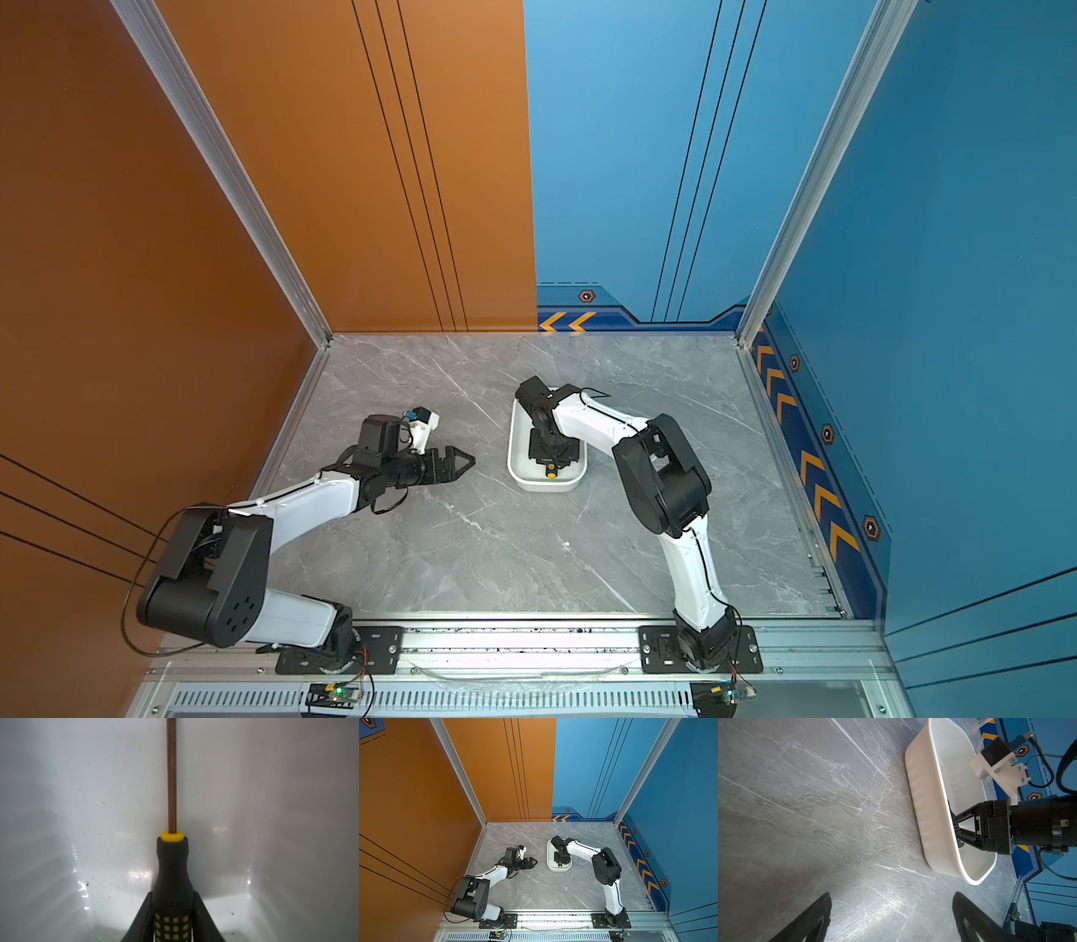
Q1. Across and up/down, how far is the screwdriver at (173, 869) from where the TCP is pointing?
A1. 0.3 cm to the left and 3.3 cm up should do it.

